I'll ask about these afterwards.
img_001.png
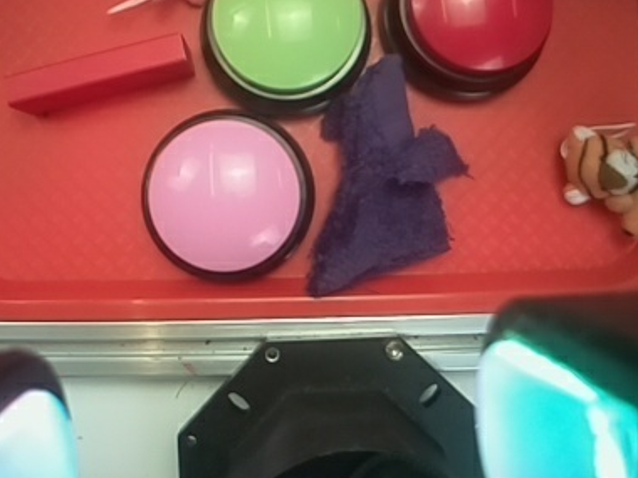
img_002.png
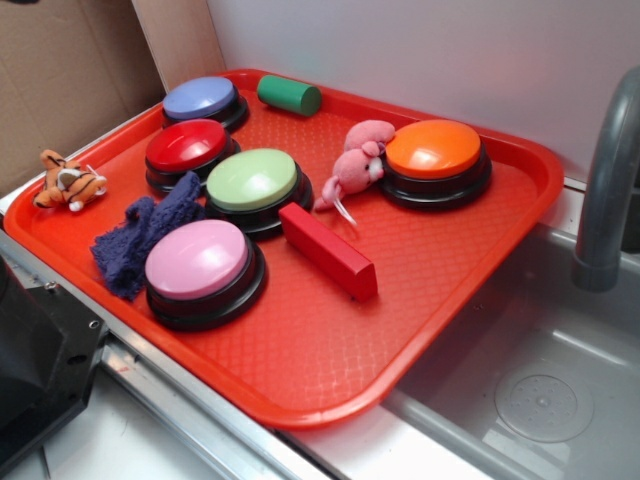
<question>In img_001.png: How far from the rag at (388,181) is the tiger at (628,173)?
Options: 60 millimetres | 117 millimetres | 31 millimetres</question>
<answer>117 millimetres</answer>
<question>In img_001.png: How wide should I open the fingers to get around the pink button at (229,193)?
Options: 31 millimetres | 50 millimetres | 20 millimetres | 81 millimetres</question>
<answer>81 millimetres</answer>
